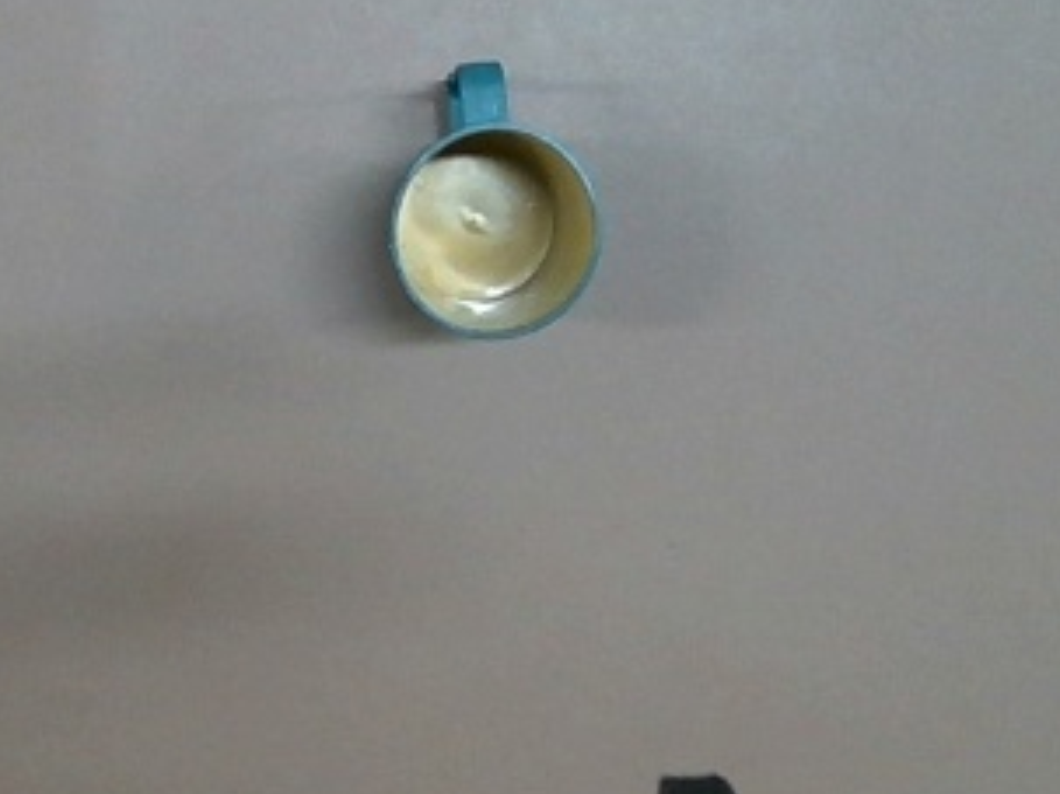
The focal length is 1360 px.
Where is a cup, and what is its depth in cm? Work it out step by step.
Location: (495, 222)
Opposite edges: (451, 331), (538, 133)
Size in pixels = √((538 − 451)² + (331 − 133)²) = 216 px
Actual size ≈ 9.4 cm
Depth = focal length × actual size / size in pixels = 1360 × 9.4 / 216 = 59.2 cm
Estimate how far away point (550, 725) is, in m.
0.642
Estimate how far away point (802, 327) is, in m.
0.619
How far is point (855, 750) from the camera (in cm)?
64.2
